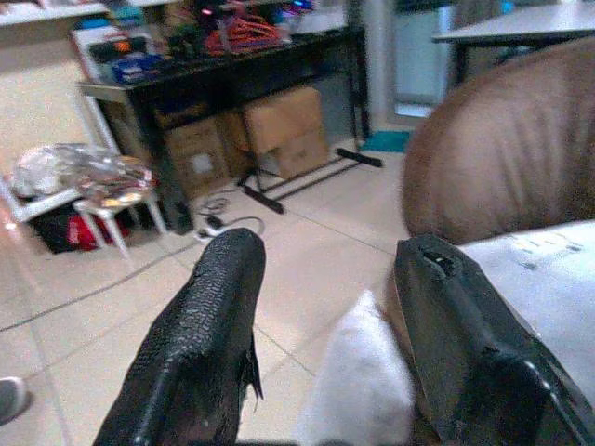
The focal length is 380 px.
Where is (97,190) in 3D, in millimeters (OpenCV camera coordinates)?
(-845, -129, 1554)

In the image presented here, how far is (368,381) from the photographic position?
2.032ft

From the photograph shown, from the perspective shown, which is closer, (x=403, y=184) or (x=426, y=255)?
(x=426, y=255)

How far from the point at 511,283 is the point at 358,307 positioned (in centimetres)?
32.5

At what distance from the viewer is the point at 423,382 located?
0.268 feet

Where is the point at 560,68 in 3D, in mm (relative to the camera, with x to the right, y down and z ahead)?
(515, -309, 757)

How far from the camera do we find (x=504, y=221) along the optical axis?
807mm

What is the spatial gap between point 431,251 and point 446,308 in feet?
0.04

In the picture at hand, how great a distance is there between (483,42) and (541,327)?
87.2cm

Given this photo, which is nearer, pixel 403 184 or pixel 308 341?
pixel 403 184

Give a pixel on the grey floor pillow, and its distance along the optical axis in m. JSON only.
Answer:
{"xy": [359, 381], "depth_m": 0.634}

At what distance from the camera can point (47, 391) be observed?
115.4 centimetres

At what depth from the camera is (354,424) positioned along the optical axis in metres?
0.63

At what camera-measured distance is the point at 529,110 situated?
75.4 cm

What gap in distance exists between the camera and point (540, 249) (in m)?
0.50

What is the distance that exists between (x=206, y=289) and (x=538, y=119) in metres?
0.87

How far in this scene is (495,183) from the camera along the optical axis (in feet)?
2.51

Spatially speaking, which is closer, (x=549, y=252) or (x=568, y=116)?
(x=549, y=252)
